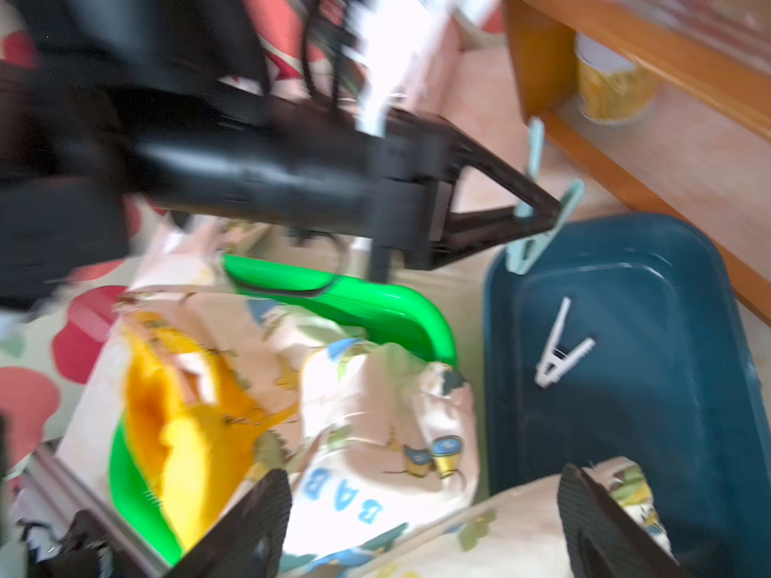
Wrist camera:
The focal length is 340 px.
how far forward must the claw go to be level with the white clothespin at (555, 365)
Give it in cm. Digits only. 19.0
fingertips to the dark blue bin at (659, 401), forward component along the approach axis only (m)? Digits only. 0.147
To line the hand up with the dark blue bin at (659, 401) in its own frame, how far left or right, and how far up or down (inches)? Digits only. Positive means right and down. (7.5, 4.1)
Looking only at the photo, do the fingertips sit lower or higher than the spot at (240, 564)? higher
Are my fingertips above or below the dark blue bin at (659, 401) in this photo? below
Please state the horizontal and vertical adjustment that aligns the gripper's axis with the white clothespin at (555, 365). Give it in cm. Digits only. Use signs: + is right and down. (12.1, 10.5)
